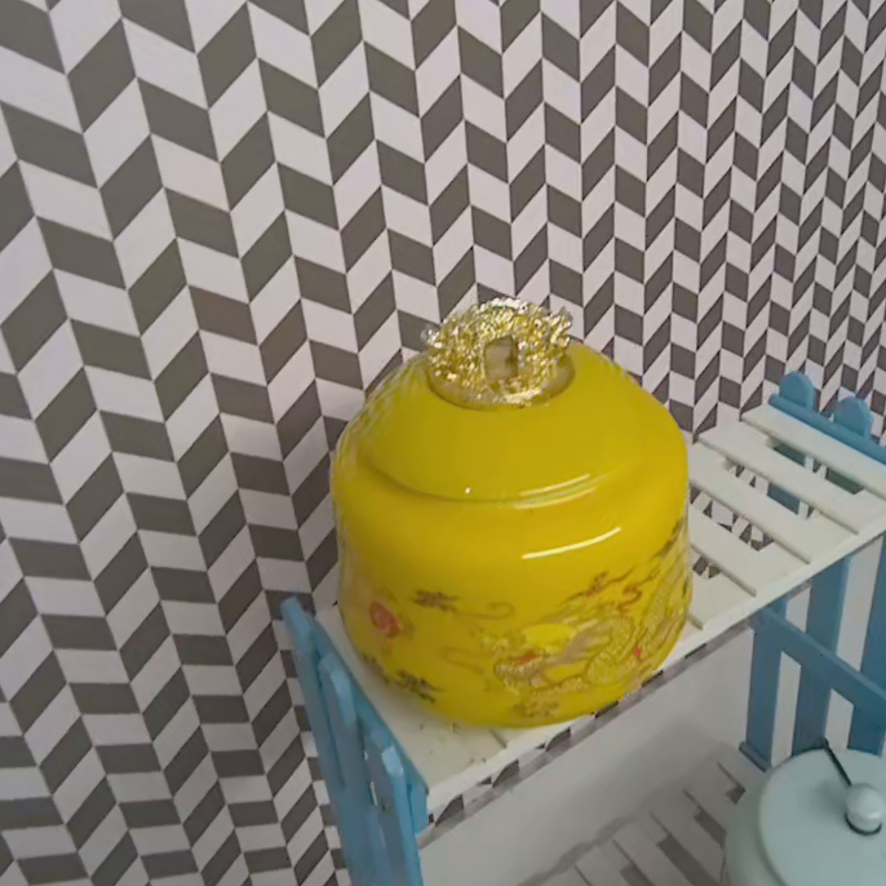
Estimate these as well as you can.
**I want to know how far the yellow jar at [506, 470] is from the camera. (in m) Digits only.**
0.266

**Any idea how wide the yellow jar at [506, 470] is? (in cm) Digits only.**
11.5

